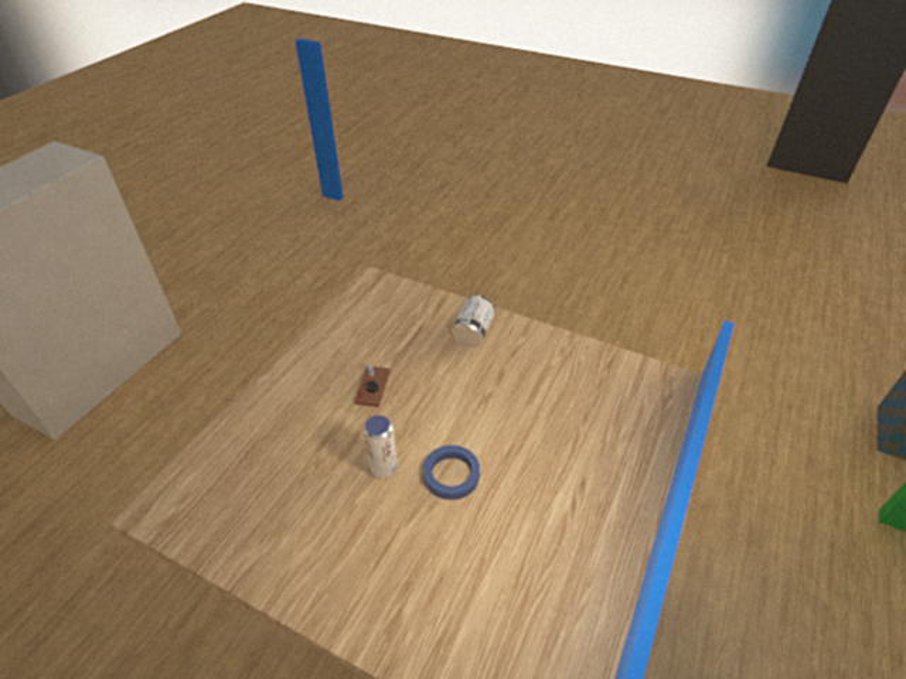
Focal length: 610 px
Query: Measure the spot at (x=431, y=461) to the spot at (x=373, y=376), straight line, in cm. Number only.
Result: 26.5
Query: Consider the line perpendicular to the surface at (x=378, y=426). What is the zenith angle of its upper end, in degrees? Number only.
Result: 1
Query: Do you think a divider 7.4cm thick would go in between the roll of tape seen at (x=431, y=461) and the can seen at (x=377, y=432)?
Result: No
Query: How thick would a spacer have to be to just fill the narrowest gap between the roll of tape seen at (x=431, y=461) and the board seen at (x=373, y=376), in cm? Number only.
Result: 17.3
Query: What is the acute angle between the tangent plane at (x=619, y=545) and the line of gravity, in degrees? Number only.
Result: 90
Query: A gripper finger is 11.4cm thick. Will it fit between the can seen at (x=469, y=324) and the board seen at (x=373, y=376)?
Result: Yes
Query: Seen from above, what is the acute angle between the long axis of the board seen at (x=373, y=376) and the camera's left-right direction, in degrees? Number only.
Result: 81
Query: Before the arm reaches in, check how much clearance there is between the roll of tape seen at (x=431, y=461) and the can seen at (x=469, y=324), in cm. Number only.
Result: 28.5
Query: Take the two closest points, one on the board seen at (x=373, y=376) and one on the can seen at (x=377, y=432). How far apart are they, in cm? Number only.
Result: 12.5
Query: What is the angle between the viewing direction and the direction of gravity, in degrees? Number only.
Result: 46
